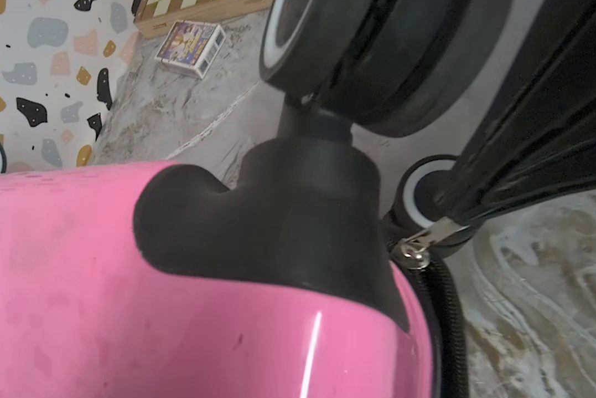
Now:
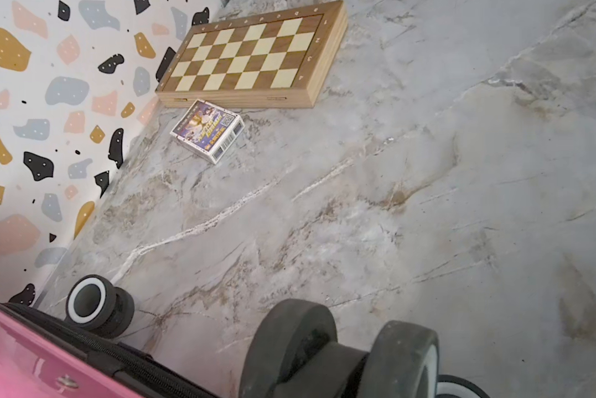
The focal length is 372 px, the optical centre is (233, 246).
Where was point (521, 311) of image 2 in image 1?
hidden
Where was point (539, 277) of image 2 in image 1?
hidden
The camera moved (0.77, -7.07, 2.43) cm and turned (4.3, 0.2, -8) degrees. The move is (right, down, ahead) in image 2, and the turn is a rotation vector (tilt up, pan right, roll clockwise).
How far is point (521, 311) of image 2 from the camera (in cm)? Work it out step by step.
Same point in image 1: hidden, so can't triangulate
Estimated depth ≈ 25.1 cm
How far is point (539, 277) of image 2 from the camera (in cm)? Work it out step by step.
Same point in image 1: hidden, so can't triangulate
Estimated depth ≈ 25.5 cm
